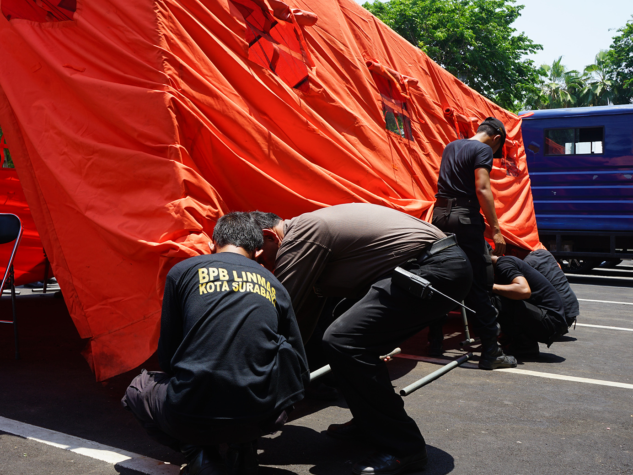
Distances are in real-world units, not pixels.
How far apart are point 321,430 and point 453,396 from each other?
1192 millimetres

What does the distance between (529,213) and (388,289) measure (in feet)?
21.0

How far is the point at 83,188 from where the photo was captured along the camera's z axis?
3.31 metres

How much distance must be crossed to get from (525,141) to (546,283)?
698 cm

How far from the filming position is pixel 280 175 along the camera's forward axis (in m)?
3.86

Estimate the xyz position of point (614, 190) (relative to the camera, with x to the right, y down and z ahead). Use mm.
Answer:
(5131, -821, 11273)

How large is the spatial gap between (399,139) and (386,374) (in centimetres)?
315

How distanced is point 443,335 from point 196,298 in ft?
13.9

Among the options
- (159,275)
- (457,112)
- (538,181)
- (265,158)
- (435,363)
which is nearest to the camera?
(159,275)

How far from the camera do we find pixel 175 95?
3198mm

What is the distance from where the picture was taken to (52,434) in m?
3.15

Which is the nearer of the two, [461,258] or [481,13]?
[461,258]

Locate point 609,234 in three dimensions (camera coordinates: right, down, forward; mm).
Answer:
(5058, -54, 11321)

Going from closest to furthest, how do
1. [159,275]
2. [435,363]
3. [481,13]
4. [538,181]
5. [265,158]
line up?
1. [159,275]
2. [265,158]
3. [435,363]
4. [538,181]
5. [481,13]

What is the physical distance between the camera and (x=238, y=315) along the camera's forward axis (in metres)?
2.51

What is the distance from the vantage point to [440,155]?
674 centimetres

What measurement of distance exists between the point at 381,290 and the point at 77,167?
5.77ft

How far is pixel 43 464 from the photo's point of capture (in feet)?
9.11

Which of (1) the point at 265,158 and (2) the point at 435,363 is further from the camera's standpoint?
(2) the point at 435,363

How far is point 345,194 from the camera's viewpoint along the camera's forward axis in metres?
4.26

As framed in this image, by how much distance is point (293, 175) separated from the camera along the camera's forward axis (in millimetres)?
3942

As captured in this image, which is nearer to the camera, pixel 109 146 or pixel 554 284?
pixel 109 146

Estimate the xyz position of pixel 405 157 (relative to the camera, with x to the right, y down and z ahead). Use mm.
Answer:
(804, -732, 5739)
